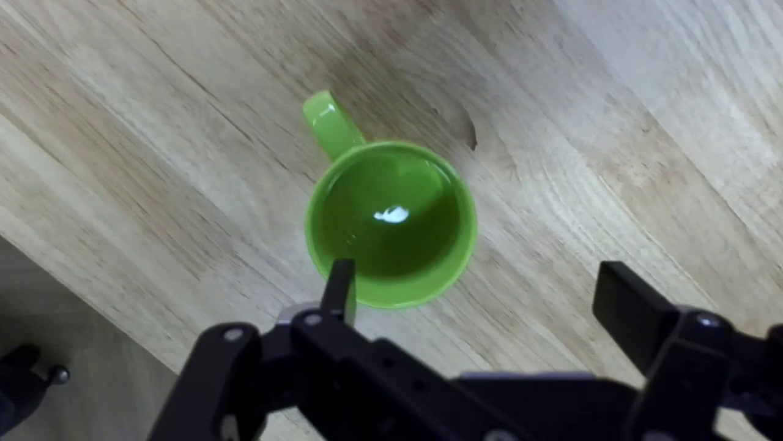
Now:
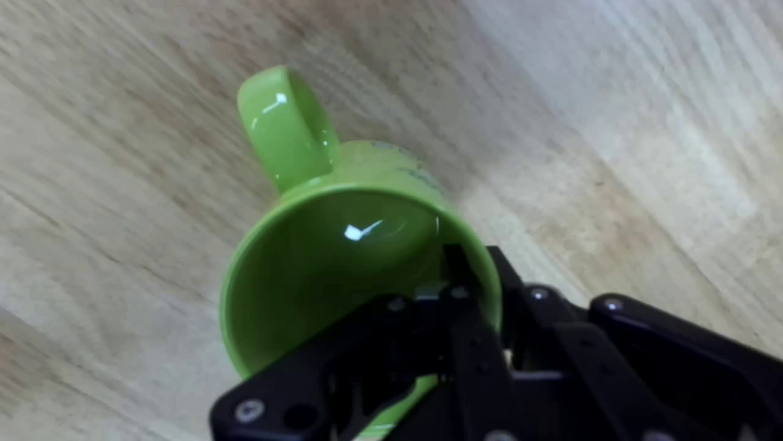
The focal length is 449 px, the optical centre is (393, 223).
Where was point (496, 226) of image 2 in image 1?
[563, 159]
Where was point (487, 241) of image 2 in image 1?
[555, 171]
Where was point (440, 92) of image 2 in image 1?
[525, 55]
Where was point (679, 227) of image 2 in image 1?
[712, 171]
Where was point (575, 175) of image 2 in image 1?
[626, 123]
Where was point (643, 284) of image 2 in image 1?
[680, 217]
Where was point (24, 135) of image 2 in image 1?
[239, 74]
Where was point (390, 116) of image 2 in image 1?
[488, 71]
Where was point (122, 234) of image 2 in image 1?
[292, 148]
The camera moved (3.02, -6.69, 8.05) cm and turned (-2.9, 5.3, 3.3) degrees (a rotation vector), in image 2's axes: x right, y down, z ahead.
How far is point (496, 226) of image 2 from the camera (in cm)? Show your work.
In image 1: (563, 159)
Lens distortion: small
With the camera's turn undone = (563, 159) rotated by (2.9, -5.3, -3.3) degrees = (514, 130)
Disparity in y = 130 - 226 = -96 px
Pixels from centre = 130 - 223 = -93 px
Depth = (focal length · move down - pixels from centre · move ahead) / disparity = (449 · (-6.69) - (-93) · 8.05) / (-96) = (-3003.81 - (-748.65)) / (-96) = -2255.16 / (-96) = 23.5 cm
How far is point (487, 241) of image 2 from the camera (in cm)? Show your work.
In image 1: (555, 171)
Lens distortion: small
With the camera's turn undone = (555, 171) rotated by (2.9, -5.3, -3.3) degrees = (507, 142)
Disparity in y = 142 - 241 = -99 px
Pixels from centre = 142 - 223 = -81 px
Depth = (focal length · move down - pixels from centre · move ahead) / disparity = (449 · (-6.69) - (-81) · 8.05) / (-99) = (-3003.81 - (-652.05)) / (-99) = -2351.76 / (-99) = 23.8 cm
